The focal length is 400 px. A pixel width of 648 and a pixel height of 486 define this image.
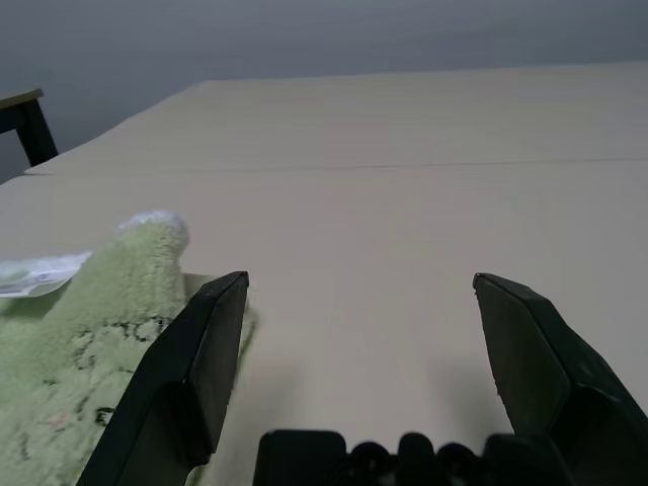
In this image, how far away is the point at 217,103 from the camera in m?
0.675

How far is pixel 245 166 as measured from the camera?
15.75 inches

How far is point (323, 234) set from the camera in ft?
0.905

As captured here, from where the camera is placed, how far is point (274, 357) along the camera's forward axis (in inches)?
7.21

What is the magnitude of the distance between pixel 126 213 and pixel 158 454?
290 millimetres

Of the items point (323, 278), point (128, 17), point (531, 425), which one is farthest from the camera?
point (128, 17)

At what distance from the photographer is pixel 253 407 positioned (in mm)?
161

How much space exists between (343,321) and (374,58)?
2.839 ft

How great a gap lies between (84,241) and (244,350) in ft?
0.561

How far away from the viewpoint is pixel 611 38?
85.5 centimetres

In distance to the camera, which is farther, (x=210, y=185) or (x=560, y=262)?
(x=210, y=185)

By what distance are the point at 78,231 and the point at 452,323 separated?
271 millimetres

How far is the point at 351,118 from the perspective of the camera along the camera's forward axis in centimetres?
53.5

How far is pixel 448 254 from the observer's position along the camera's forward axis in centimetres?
24.7

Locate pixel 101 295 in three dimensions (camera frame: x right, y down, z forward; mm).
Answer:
(-83, 19, 149)

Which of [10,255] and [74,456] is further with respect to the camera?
[10,255]

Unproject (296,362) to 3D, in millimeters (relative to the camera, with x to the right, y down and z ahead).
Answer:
(-13, 53, 179)

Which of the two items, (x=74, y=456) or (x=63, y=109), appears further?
(x=63, y=109)

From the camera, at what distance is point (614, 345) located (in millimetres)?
176

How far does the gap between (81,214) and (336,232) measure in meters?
0.212

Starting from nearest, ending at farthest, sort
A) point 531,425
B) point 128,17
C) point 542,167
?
point 531,425 < point 542,167 < point 128,17

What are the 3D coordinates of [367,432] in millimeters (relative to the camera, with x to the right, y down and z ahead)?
(16, 70, 148)

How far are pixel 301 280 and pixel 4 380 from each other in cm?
13.8
